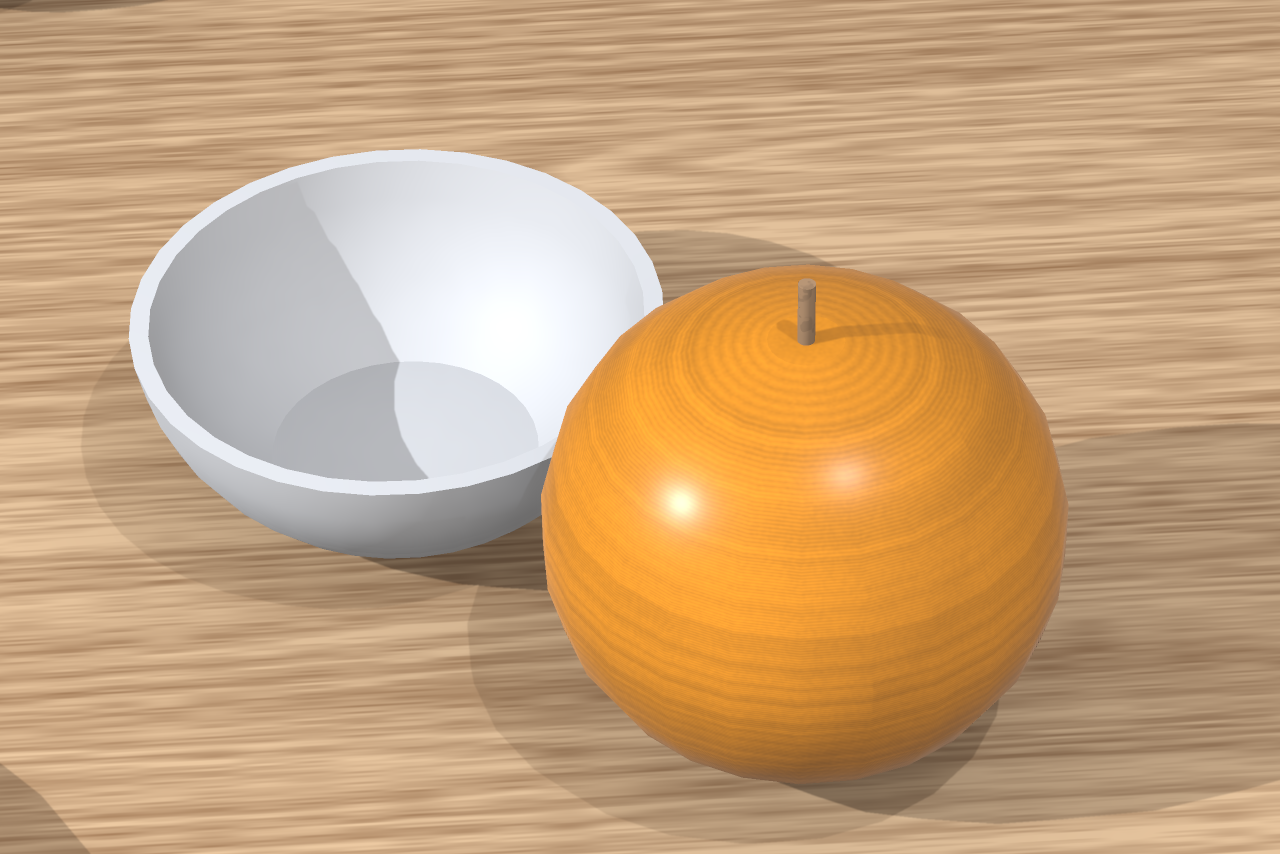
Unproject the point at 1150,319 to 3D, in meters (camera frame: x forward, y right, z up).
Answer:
(0.740, 0.084, 0.018)

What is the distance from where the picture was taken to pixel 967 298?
2.444ft

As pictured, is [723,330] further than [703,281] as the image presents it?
No

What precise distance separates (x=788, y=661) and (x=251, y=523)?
120 millimetres

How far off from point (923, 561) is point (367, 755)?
9.9 centimetres

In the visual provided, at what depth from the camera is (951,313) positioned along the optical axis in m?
0.647

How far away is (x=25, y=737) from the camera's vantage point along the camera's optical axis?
672 millimetres

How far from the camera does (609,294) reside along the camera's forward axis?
2.335ft

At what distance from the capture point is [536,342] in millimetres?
723

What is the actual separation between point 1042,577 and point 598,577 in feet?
0.207

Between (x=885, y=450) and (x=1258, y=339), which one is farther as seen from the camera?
(x=1258, y=339)

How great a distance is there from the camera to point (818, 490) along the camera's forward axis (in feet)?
2.020

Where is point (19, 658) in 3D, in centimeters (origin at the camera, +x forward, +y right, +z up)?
(68.4, -9.5, -3.5)

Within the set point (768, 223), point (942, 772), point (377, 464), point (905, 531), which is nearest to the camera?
point (905, 531)

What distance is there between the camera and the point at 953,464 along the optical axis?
24.49 inches

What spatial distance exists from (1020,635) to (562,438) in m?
0.071

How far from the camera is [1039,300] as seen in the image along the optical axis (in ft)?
2.442
